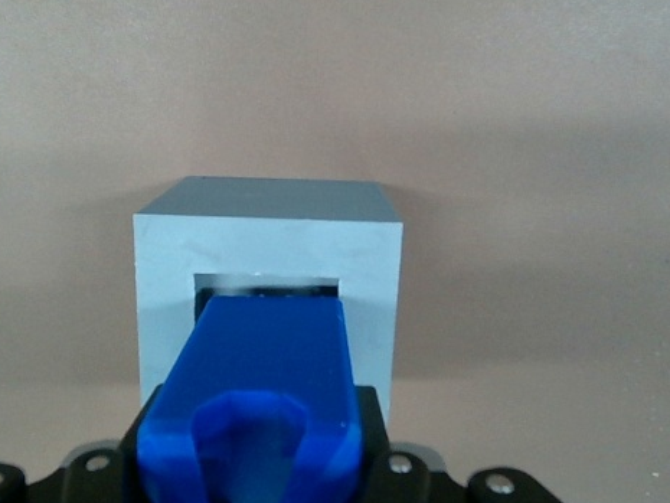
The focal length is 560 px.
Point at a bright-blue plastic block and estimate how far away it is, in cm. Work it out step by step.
Pixel: (251, 430)
Opposite edges: (141, 425), (359, 425)
Apparent span = 359 - 141 = 218 px
Physical span ~ 4.5 cm
Distance = focal length * physical span / apparent span = 560 * 4.5 / 218 = 11.6 cm
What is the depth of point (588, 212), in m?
0.266
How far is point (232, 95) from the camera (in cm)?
25.4
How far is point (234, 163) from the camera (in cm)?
26.1
